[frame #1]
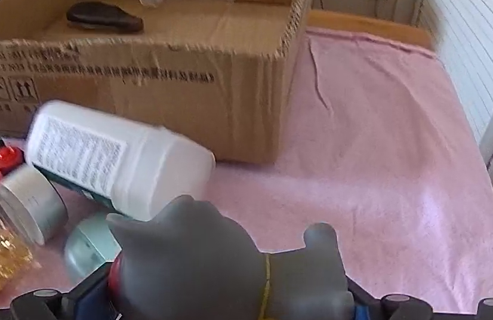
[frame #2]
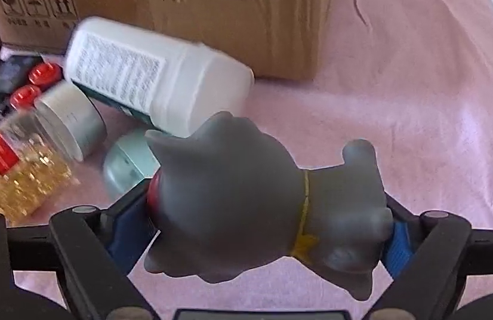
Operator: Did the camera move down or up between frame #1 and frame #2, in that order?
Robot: down
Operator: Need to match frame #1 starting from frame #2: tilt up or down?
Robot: up
